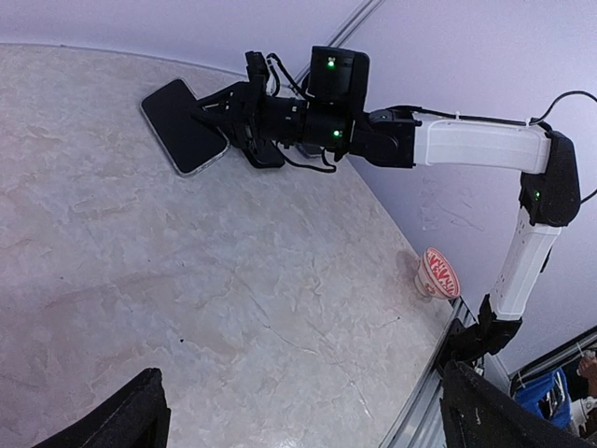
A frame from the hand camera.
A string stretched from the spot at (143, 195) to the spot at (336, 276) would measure 28.8 centimetres.
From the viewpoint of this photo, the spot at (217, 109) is 39.0 centimetres away.
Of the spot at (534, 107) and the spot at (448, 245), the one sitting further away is the spot at (448, 245).
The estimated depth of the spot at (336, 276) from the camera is 47.8 centimetres.
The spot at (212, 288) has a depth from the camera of 32.8 centimetres.
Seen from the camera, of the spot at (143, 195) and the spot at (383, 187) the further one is the spot at (383, 187).
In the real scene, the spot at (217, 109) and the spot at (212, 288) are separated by 22.0 centimetres, point to point.
